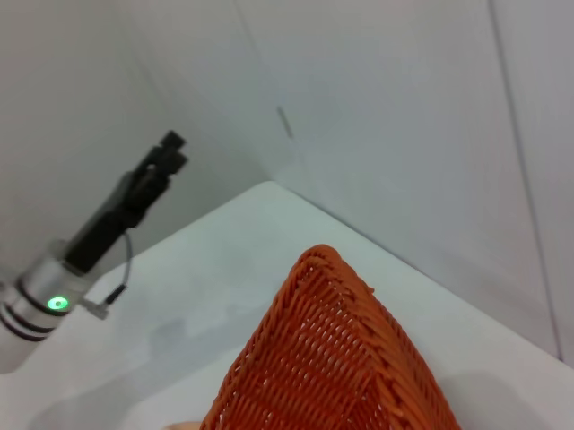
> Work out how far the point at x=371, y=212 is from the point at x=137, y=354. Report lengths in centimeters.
The vector from the point at x=371, y=212 to the point at x=137, y=354 has a length of 34.4 centimeters.
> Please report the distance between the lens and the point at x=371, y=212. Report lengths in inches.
Seen from the camera, the point at x=371, y=212 lies at a depth of 23.7 inches.
